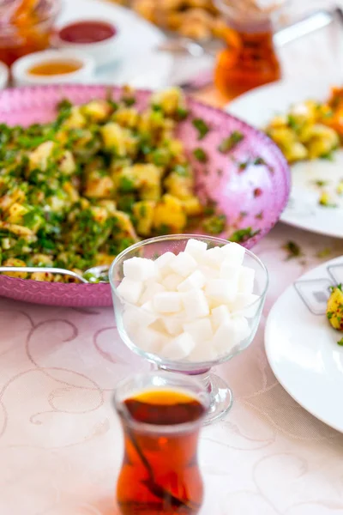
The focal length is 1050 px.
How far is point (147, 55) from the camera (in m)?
1.118
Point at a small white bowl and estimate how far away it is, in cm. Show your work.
Position in the image: (51, 57)
Edge pixels: (12, 70), (94, 64)
Size in the image = √((94 − 12)² + (70 − 64)²) = 82 px
Physical size ≈ 8.0 cm
Distance from the camera = focal length × physical size / size in the image = 1050 × 8.0 / 82 = 102.4 cm
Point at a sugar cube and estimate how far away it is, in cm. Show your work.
Position in the image: (178, 347)
Edge pixels: (163, 355), (193, 340)
Size in the image = √((193 − 163)² + (355 − 340)²) = 34 px
Physical size ≈ 1.9 cm
Distance from the camera = focal length × physical size / size in the image = 1050 × 1.9 / 34 = 58.7 cm
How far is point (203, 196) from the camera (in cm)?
87.1
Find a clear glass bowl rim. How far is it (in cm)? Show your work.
Position in the image: (182, 238)
Edge pixels: (115, 258), (266, 267)
Size in the image = √((266 − 115)² + (267 − 258)²) = 151 px
Physical size ≈ 9.7 cm
Distance from the camera = focal length × physical size / size in the image = 1050 × 9.7 / 151 = 67.5 cm
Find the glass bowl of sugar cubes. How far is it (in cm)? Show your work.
Position in the image: (189, 305)
Edge pixels: (141, 241), (231, 404)
Size in the image = √((231 − 141)² + (404 − 241)²) = 186 px
Physical size ≈ 10.9 cm
Distance from the camera = focal length × physical size / size in the image = 1050 × 10.9 / 186 = 61.5 cm
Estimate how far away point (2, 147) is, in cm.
83.3
